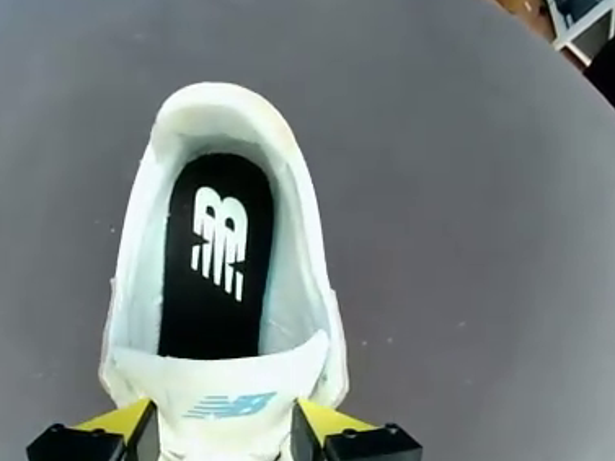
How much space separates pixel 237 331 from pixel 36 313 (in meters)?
0.163

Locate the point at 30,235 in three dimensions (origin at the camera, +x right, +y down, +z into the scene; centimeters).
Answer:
(-20.7, -0.2, 20.0)

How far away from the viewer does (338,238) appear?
23.3 centimetres

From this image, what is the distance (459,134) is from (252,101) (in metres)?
0.200

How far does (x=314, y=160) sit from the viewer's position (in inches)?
9.34

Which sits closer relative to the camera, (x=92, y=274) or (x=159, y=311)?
(x=159, y=311)

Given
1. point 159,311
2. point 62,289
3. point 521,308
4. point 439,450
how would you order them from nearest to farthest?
point 159,311 < point 62,289 < point 439,450 < point 521,308

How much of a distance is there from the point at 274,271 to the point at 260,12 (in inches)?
8.68

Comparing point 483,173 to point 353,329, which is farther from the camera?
point 483,173

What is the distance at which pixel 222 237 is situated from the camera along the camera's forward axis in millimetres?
180

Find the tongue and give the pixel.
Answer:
(225,399)

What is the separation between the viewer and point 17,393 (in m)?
0.180

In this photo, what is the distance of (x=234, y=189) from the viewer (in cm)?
18.1

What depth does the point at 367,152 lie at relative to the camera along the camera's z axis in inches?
9.60

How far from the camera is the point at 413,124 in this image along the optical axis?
25.3cm

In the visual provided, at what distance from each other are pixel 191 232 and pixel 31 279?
0.482 feet

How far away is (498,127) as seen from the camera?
268 millimetres

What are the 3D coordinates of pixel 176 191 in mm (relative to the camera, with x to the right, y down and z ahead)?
(-69, -22, 174)
